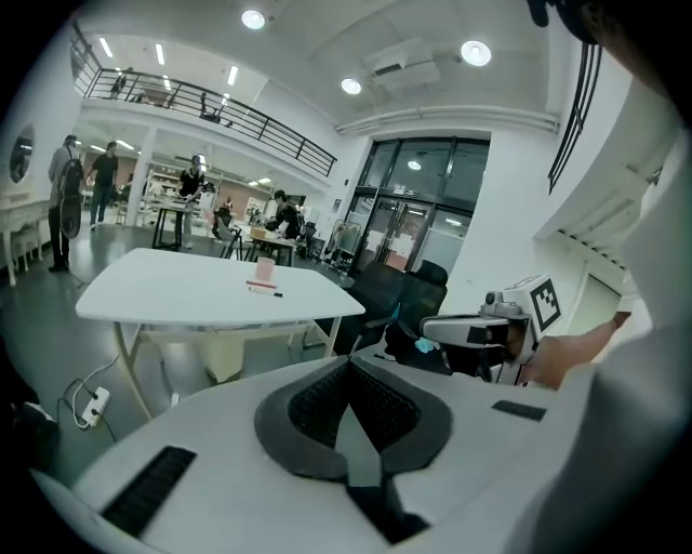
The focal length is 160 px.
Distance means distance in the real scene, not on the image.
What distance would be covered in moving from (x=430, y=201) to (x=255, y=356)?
13.910 ft

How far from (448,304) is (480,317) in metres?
3.217

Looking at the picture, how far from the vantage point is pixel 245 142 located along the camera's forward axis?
3.033m

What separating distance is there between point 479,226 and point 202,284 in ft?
12.372

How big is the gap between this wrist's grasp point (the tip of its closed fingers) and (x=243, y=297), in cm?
61.9

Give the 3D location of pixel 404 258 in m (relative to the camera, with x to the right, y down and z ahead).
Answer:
(1.385, -0.424, 3.770)

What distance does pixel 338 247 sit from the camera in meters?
4.978

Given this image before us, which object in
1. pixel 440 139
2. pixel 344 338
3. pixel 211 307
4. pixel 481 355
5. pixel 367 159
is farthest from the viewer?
pixel 367 159

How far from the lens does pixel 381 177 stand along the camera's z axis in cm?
444.3

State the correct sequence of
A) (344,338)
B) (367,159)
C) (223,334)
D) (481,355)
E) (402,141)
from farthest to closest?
(367,159) > (402,141) > (344,338) > (223,334) > (481,355)

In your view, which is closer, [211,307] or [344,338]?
[211,307]

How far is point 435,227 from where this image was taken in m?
3.419

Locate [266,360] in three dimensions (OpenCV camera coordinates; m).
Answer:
(-0.650, 0.690, 1.160)

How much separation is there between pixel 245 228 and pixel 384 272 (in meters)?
2.057

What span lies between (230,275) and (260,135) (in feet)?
16.214

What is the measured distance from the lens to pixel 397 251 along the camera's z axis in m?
3.912

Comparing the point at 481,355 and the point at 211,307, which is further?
the point at 211,307

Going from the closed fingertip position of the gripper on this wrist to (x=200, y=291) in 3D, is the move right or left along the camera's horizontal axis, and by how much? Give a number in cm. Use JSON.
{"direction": "left", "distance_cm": 53.5}

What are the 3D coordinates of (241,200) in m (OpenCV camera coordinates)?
(-4.018, -2.871, 5.299)

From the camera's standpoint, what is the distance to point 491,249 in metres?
2.374

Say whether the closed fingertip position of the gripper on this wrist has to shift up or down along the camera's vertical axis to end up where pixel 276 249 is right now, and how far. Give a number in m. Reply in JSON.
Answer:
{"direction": "up", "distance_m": 0.419}

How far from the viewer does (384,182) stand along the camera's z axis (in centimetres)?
429.1

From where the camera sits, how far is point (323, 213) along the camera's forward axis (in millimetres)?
5298

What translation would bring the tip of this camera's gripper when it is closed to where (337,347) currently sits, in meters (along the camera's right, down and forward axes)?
(-0.076, 0.493, 1.066)

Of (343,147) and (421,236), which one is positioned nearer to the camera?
(421,236)

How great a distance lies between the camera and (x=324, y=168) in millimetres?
5019

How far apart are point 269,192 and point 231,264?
6.401 m
